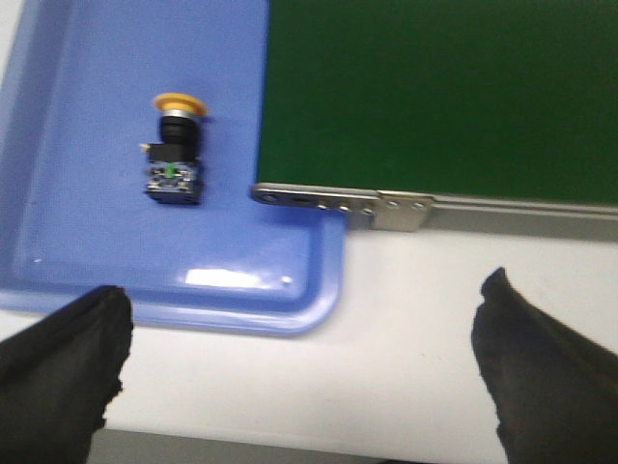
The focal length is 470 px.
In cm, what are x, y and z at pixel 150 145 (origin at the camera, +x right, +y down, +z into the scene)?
(-11.6, -4.7, 34.4)

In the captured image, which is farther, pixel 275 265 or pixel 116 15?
pixel 116 15

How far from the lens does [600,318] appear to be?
32.8cm

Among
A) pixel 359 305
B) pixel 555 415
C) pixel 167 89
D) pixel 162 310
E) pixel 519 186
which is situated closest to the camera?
pixel 555 415

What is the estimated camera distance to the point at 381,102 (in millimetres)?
306

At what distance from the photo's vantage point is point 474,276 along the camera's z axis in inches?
13.35

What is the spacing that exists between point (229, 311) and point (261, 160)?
100mm

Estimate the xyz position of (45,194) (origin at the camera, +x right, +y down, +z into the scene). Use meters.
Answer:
(-0.201, -0.012, 0.364)

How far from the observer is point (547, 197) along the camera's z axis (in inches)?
11.07

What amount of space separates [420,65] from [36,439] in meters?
0.294

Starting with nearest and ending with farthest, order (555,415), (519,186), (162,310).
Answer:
(555,415), (519,186), (162,310)

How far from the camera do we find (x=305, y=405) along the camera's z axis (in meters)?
0.315

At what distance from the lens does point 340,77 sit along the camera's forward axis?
31.3 centimetres

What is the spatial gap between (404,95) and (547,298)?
17.4cm

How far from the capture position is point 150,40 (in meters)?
0.404

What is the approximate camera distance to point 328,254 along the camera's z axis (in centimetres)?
32.0

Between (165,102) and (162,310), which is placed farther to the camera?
(165,102)

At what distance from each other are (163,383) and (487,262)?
0.787 ft

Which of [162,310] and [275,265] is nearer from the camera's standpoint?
[162,310]

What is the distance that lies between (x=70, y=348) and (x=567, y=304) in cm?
33.4

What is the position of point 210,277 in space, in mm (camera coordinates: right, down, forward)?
(-72, 49, 343)

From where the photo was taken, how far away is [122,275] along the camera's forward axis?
13.60 inches

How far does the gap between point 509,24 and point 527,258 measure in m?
0.162
